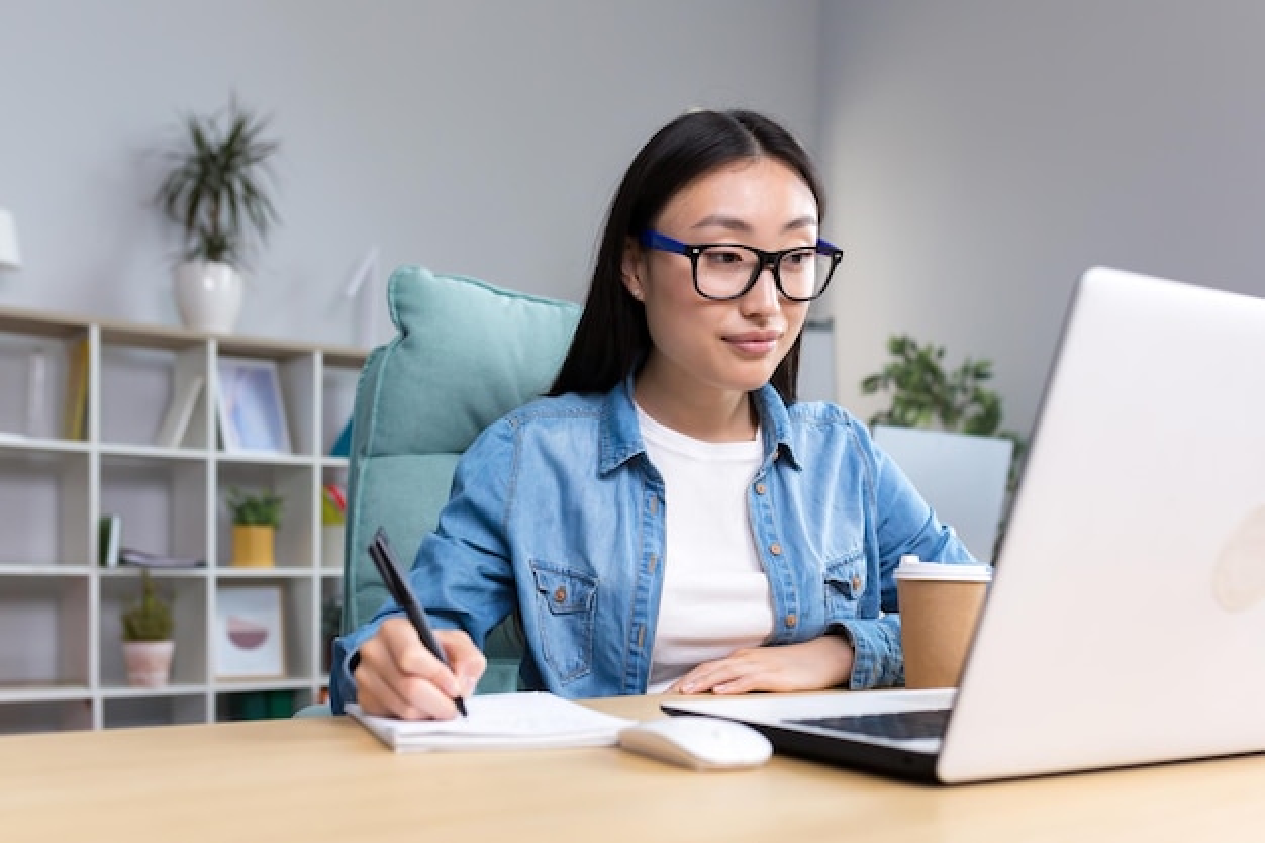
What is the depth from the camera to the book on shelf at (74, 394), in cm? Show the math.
Edges: (79, 338), (73, 439)
Actual size parallel to the image plane ≈ 27.3 cm
Size in pixels = √((79 - 73)² + (439 - 338)²) = 101 px
Focal length ≈ 1370 px
Depth = focal length · actual size / size in pixels = 1370 · 27.3 / 101 = 370.3 cm
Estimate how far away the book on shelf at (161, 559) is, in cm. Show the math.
Edges: (119, 554), (204, 565)
Actual size parallel to the image plane ≈ 23.3 cm
Size in pixels = √((204 - 119)² + (565 - 554)²) = 86 px
Depth = focal length · actual size / size in pixels = 1370 · 23.3 / 86 = 371.2 cm
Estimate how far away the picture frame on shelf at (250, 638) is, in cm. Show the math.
Edges: (250, 586), (250, 678)
Actual size parallel to the image plane ≈ 26.8 cm
Size in pixels = 678 - 586 = 92 px
Depth = focal length · actual size / size in pixels = 1370 · 26.8 / 92 = 399.1 cm
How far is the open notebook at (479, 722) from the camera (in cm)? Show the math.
Edges: (363, 725), (625, 718)
Actual size parallel to the image plane ≈ 15.5 cm
Size in pixels = √((625 - 363)² + (725 - 718)²) = 262 px
Depth = focal length · actual size / size in pixels = 1370 · 15.5 / 262 = 81.0 cm
